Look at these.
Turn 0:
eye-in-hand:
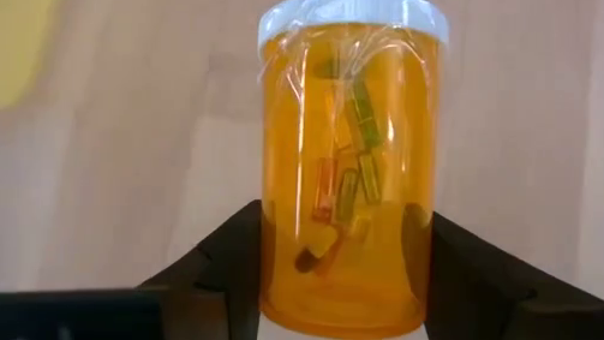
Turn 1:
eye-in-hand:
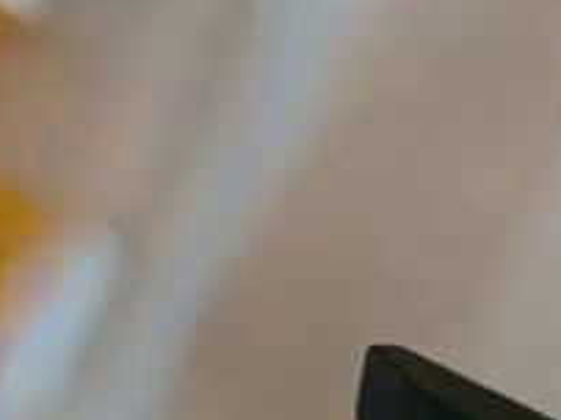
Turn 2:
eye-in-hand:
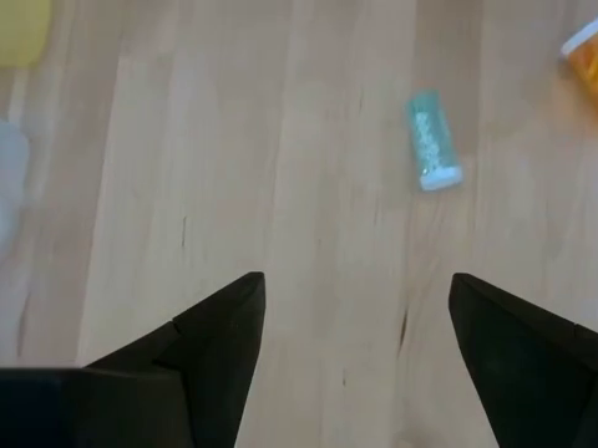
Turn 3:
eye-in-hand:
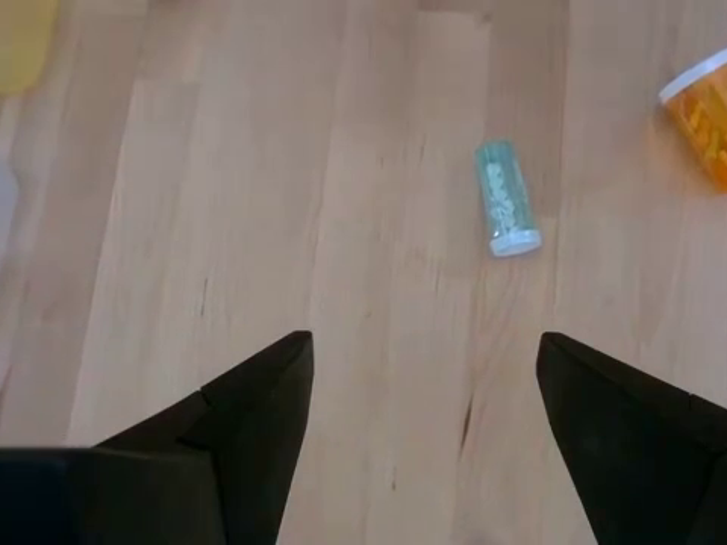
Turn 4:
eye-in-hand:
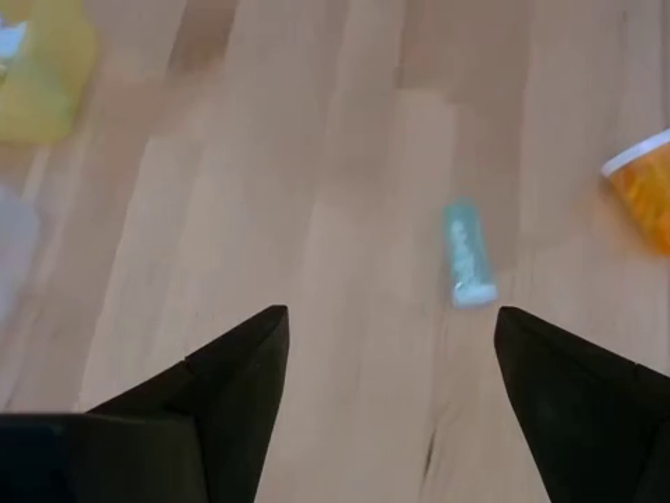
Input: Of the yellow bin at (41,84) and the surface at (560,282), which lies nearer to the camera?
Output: Measured from the camera, the closer of the yellow bin at (41,84) and the surface at (560,282) is the surface at (560,282).
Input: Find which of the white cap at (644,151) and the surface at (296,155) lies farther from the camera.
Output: Of the white cap at (644,151) and the surface at (296,155), the more distant from the viewpoint is the surface at (296,155).
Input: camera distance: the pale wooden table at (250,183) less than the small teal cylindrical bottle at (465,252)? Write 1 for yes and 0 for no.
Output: 0
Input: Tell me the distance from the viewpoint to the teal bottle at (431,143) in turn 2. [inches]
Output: By my estimate, the teal bottle at (431,143) in turn 2 is 10.5 inches from the camera.
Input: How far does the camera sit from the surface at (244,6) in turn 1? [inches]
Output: The picture puts the surface at (244,6) in turn 1 at a depth of 7.9 inches.
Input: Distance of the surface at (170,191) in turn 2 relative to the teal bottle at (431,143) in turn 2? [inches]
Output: In the real scene, the teal bottle at (431,143) in turn 2 and the surface at (170,191) in turn 2 are separated by 7.6 inches, point to point.
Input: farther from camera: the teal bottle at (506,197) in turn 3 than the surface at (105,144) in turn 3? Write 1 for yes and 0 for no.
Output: 0
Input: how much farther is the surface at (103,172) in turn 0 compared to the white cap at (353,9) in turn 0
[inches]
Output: The depth gap between the white cap at (353,9) in turn 0 and the farther surface at (103,172) in turn 0 is 2.3 inches.
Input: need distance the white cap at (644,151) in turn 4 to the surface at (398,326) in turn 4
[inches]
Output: Between the white cap at (644,151) in turn 4 and the surface at (398,326) in turn 4, the distance is 7.1 inches.
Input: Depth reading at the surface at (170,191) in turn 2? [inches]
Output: The depth at the surface at (170,191) in turn 2 is 12.3 inches.
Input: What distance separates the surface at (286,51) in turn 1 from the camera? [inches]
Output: The camera's distance to the surface at (286,51) in turn 1 comes out to 7.9 inches.
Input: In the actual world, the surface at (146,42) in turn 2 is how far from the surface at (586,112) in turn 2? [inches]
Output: The surface at (146,42) in turn 2 and the surface at (586,112) in turn 2 are 13.2 inches apart.
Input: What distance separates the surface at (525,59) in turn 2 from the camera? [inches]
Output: Seen from the camera, the surface at (525,59) in turn 2 lies at a depth of 10.9 inches.
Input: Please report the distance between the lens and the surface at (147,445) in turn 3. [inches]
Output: The surface at (147,445) in turn 3 sits 2.4 inches from the camera.
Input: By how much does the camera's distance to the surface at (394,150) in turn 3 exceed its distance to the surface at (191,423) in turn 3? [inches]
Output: The camera's distance to the surface at (394,150) in turn 3 is greater than its distance to the surface at (191,423) in turn 3 by 9.3 inches.
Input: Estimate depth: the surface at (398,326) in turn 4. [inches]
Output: Looking through the camera, the surface at (398,326) in turn 4 is about 11.5 inches away.
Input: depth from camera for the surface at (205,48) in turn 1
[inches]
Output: The z-distance from the camera to the surface at (205,48) in turn 1 is 7.8 inches.
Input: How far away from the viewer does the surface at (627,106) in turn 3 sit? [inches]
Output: The estimated depth of the surface at (627,106) in turn 3 from the camera is 11.3 inches.
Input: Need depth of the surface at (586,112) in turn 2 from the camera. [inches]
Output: From where the picture was taken, the surface at (586,112) in turn 2 is about 10.4 inches away.
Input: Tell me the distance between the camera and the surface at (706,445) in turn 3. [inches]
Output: The distance from the camera to the surface at (706,445) in turn 3 is 2.3 inches.
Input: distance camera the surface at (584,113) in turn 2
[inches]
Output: The surface at (584,113) in turn 2 has a depth from the camera of 10.4 inches.
